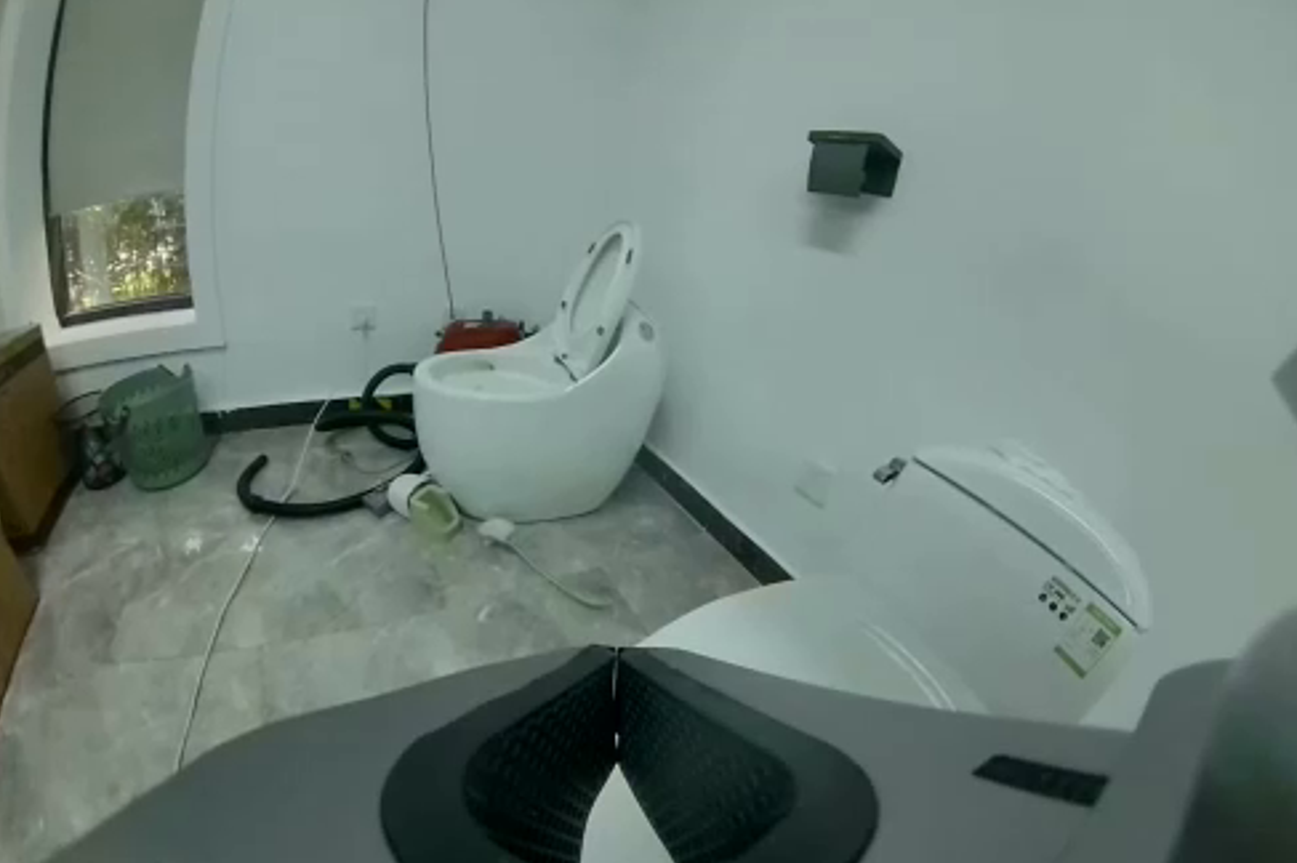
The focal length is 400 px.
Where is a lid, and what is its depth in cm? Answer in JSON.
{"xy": [571, 342], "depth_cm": 116.1}
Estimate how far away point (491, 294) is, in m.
1.56
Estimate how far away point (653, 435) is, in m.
1.50
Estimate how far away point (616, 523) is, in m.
1.25
